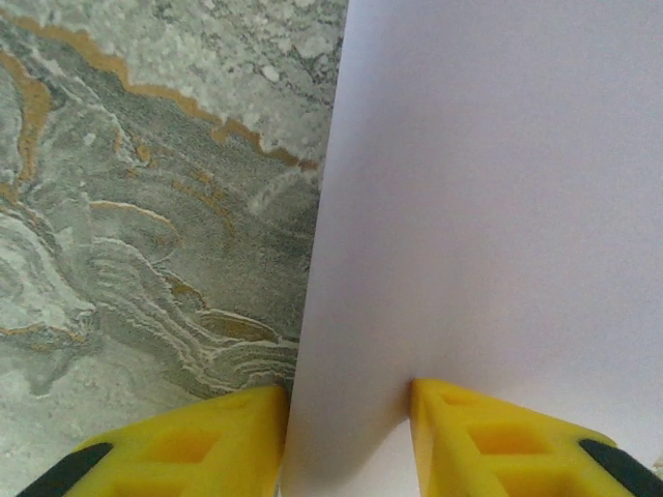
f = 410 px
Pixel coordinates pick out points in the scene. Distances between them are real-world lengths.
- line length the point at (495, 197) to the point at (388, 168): 2.3 centimetres
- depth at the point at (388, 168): 7.7 centimetres
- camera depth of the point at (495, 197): 8.1 centimetres
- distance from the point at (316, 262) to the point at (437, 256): 2.5 centimetres
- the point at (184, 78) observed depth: 6.9 centimetres
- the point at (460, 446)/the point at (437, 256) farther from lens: the point at (437, 256)
